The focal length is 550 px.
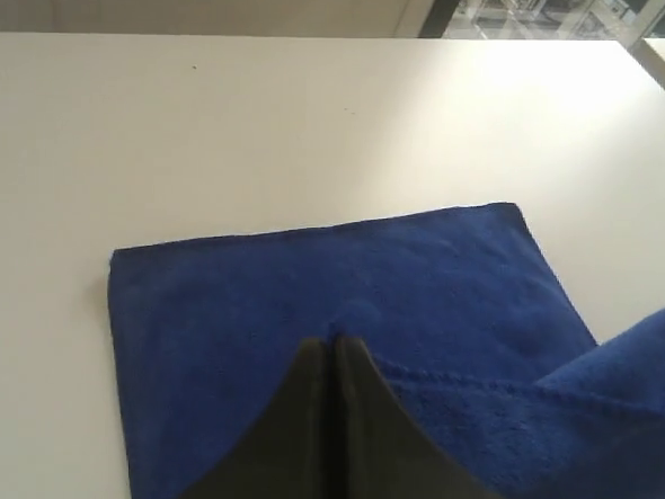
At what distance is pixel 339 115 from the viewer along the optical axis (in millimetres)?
441

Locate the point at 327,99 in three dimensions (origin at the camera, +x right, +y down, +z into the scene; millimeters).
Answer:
(-4, -122, 449)

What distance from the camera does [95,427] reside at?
0.879ft

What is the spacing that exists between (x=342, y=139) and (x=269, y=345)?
189mm

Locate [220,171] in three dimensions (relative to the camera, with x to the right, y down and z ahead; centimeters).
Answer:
(-7.5, -5.2, 37.0)

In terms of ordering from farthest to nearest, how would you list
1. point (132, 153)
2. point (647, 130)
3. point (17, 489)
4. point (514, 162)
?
point (647, 130)
point (514, 162)
point (132, 153)
point (17, 489)

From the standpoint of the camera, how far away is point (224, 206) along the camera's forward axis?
353 millimetres

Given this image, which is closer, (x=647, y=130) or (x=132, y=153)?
(x=132, y=153)

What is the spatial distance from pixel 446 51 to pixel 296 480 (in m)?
0.543

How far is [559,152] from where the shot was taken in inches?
19.49

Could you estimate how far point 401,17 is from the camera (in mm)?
1011

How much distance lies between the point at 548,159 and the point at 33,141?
15.79 inches

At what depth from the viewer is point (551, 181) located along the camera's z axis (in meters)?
0.465

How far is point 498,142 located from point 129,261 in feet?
1.060

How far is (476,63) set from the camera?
550 millimetres

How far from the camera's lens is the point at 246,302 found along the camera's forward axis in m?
0.312

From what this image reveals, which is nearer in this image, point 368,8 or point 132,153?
point 132,153

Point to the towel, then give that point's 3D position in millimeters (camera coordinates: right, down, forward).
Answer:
[303, 292], at (-17, 25, 327)
